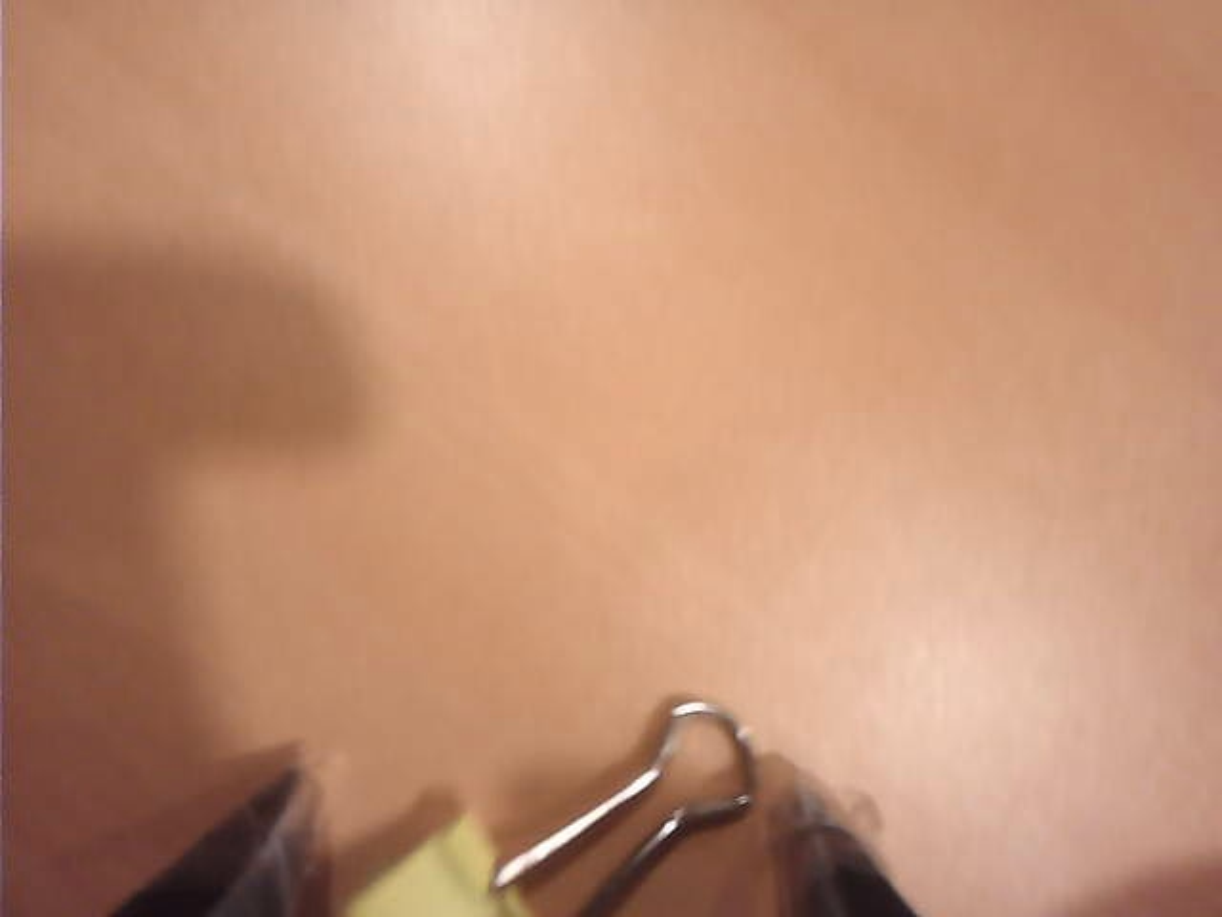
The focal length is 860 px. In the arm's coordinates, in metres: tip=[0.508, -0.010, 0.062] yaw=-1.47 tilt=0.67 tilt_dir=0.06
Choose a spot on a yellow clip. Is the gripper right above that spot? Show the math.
Yellow clip: at (442, 883)
Spot straight below the gripper: (546, 789)
Offset right in the image ≈ -0.011 m
Offset up in the image ≈ -0.010 m
Image right, in the arm's axes = (cos(yaw), sin(yaw)) = (cos(-1.47), sin(-1.47)) = (0.101, -0.995)
Image up, in the arm's axes = (-sin(yaw), cos(yaw)) = (0.995, 0.101)
Move = offset right · image right + offset up · image up = -0.011 · (0.101, -0.995) + (-0.010) · (0.995, 0.101) = (-0.011, 0.010) m
Goal = tip + move = (0.508, -0.010) + (-0.011, 0.010) = (0.497, 0.000) m
Distance to move = √((-0.011)² + 0.010²) = 0.015 m
Lined up (within 0.02 m)? 0.015 < 0.02, so yes
